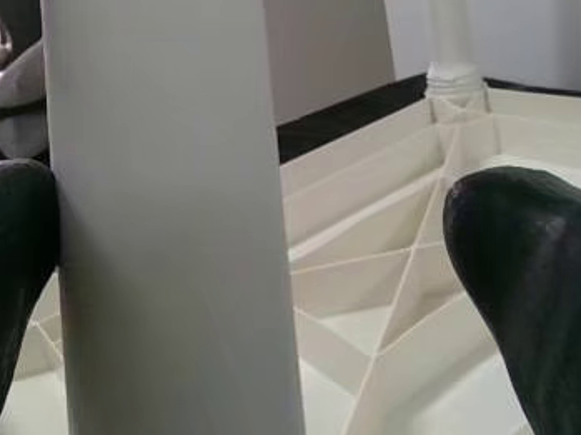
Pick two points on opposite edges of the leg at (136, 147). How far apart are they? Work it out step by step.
Actual span ≈ 3.2 cm
Endpoints: (50, 153), (275, 139)
Apparent span = √((275 - 50)² + (153 - 139)²) = 225 px
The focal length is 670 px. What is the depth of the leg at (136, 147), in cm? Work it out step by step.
Distance from the camera = focal length · actual span / apparent span = 670 · 3.2 / 225 = 9.5 cm
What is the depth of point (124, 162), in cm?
8.8
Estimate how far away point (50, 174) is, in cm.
9.7
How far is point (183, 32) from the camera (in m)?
0.089
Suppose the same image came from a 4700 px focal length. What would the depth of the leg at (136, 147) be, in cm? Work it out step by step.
Distance from the camera = focal length · actual span / apparent span = 4700 · 3.2 / 225 = 66.8 cm
